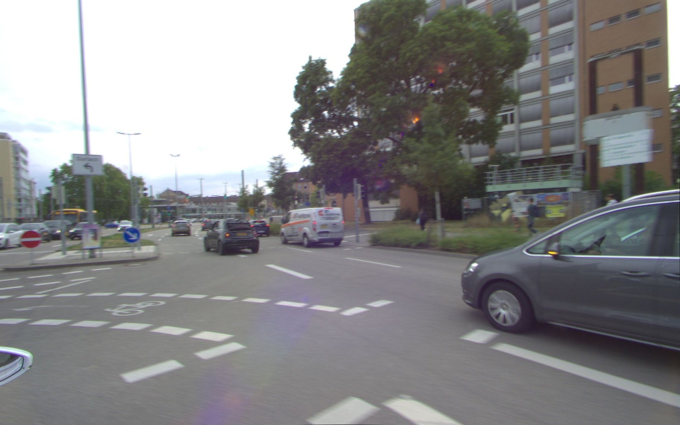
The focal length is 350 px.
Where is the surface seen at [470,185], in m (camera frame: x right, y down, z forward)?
(11.95, -3.00, 32.06)

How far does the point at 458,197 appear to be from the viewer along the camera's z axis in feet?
102

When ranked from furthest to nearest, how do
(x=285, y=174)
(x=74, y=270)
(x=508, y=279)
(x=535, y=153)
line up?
(x=535, y=153), (x=285, y=174), (x=74, y=270), (x=508, y=279)

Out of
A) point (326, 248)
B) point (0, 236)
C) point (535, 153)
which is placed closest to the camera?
point (326, 248)

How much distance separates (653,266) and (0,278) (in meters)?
13.9

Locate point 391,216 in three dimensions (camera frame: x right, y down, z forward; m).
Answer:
(6.78, -0.28, 46.55)

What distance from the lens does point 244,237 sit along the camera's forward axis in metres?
14.5

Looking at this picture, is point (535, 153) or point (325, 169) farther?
point (535, 153)

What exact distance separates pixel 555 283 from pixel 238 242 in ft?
40.2

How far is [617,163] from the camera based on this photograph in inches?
351

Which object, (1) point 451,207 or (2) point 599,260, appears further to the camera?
(1) point 451,207

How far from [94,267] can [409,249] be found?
37.3ft

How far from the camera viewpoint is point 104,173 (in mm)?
13544

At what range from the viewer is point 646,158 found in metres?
8.39

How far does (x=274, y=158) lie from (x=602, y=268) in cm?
2908

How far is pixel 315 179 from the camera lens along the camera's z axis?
34.8 m

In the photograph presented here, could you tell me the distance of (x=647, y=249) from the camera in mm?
4524

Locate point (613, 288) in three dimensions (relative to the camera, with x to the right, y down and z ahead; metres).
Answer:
(2.78, 0.68, 3.54)

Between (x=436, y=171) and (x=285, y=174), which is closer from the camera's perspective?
(x=436, y=171)

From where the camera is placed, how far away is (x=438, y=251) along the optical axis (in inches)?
537

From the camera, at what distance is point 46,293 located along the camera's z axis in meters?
7.29

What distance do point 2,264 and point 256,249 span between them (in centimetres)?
910

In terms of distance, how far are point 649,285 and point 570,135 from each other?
158 feet
